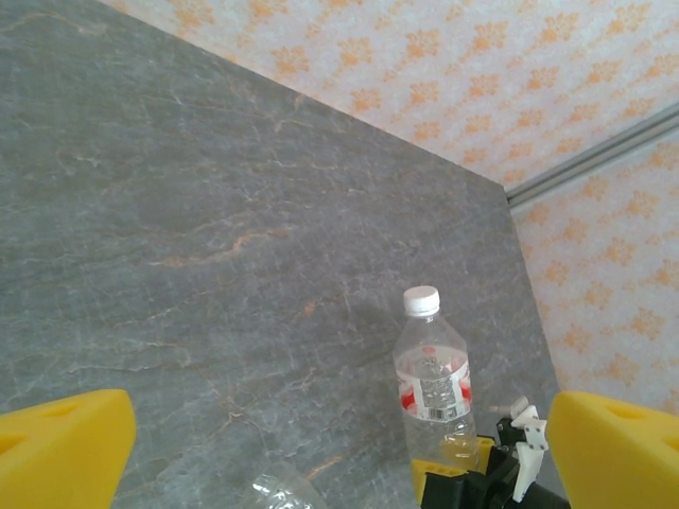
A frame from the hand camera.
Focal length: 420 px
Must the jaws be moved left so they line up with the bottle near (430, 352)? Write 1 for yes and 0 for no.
0
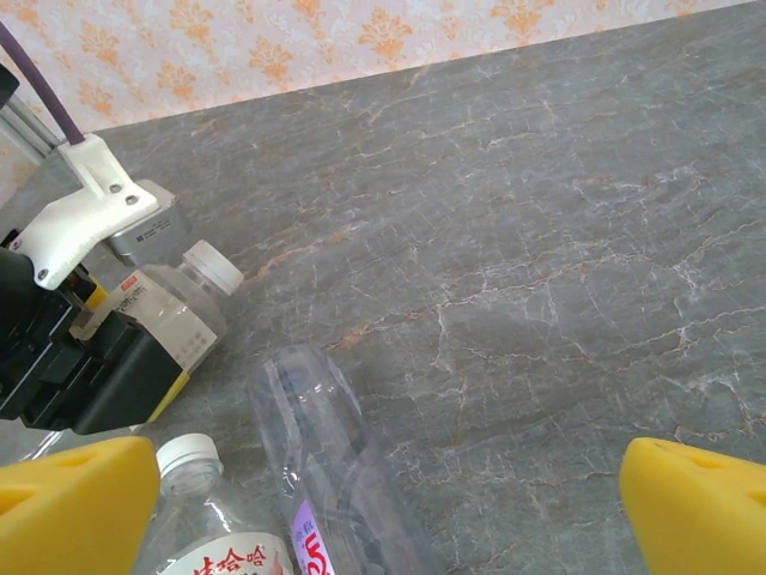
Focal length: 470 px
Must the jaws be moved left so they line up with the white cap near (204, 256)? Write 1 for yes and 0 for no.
1
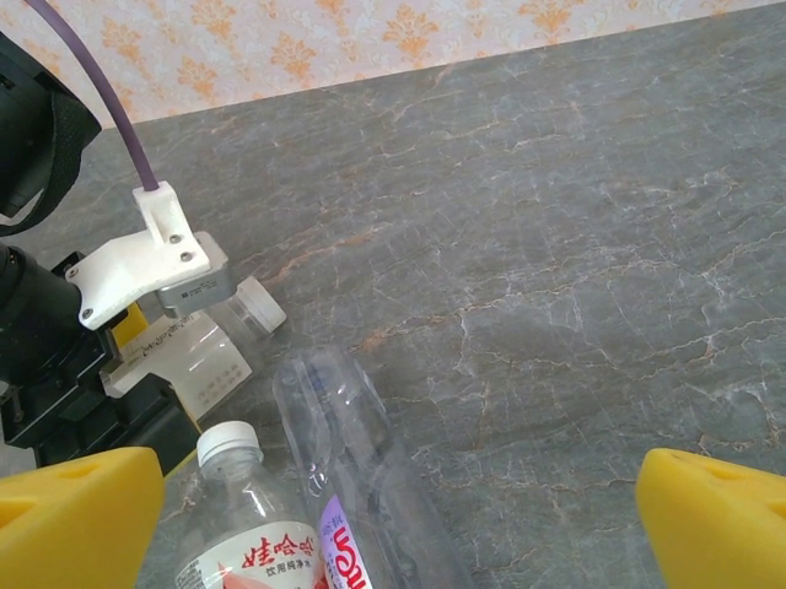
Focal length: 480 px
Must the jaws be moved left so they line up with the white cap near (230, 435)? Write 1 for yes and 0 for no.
1
